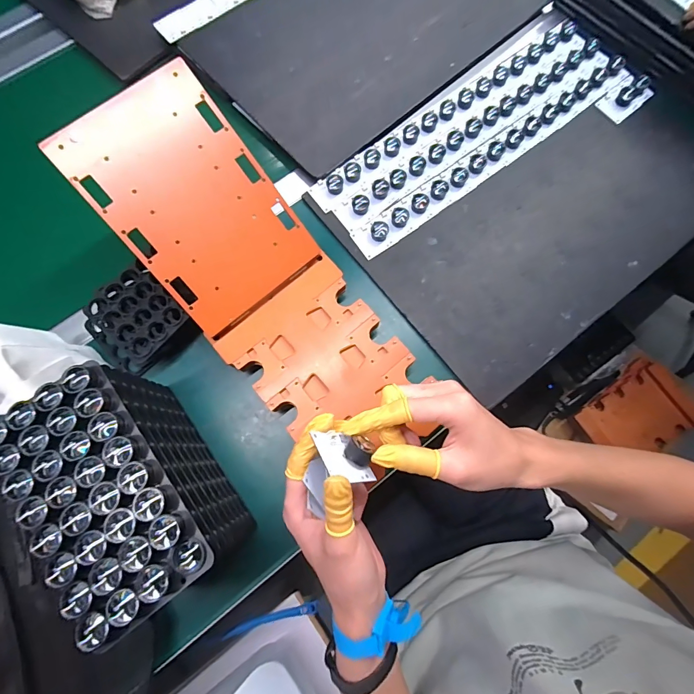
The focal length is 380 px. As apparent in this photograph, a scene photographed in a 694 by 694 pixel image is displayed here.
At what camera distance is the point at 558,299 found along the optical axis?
1.540 feet

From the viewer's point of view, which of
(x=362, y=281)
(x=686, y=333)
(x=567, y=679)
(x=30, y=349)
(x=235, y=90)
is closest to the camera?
(x=567, y=679)

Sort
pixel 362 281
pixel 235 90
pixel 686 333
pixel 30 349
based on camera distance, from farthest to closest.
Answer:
1. pixel 686 333
2. pixel 235 90
3. pixel 362 281
4. pixel 30 349

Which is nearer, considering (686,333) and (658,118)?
(658,118)

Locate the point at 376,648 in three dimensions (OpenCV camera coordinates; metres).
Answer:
(0.023, 0.227, 0.285)

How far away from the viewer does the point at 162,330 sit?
1.419 feet

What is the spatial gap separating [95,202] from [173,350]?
0.576ft

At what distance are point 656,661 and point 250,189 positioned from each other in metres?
0.523

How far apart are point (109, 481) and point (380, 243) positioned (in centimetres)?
38.0

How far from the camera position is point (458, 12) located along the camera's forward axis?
23.06 inches

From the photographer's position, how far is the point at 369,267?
1.583 ft

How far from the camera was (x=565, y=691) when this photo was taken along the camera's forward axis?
264 millimetres

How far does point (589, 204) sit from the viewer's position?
19.20 inches

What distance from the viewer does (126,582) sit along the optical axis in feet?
0.873

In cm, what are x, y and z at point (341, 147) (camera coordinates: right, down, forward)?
(-0.8, -26.7, 50.6)

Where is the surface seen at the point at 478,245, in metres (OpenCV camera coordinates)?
(0.170, -0.131, 0.489)

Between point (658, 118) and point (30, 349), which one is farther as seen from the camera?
point (658, 118)

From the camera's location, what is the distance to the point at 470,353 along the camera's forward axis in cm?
45.3

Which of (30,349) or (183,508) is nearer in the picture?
(183,508)

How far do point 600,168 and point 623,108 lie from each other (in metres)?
0.113

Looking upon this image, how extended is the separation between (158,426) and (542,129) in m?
0.603

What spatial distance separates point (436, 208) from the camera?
1.628ft

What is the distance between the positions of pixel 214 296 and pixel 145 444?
173 millimetres
